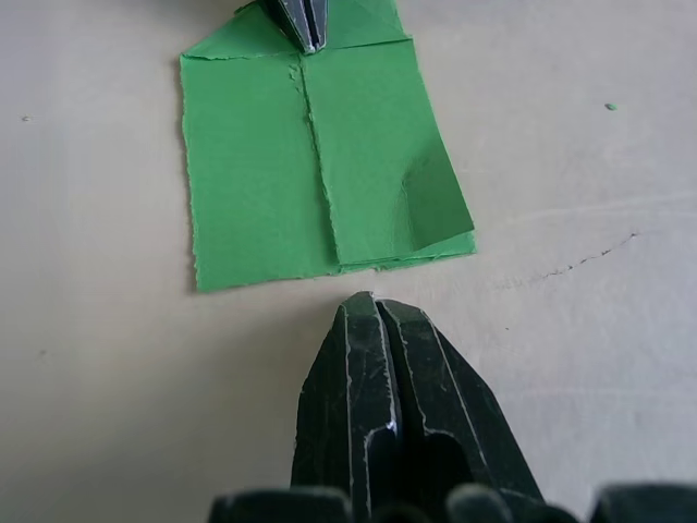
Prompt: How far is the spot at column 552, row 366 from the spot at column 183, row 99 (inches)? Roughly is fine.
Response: 5

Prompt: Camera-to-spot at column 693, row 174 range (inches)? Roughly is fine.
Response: 5

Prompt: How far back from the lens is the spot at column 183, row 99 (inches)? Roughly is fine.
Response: 5

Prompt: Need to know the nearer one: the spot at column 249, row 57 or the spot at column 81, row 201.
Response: spot at column 81, row 201

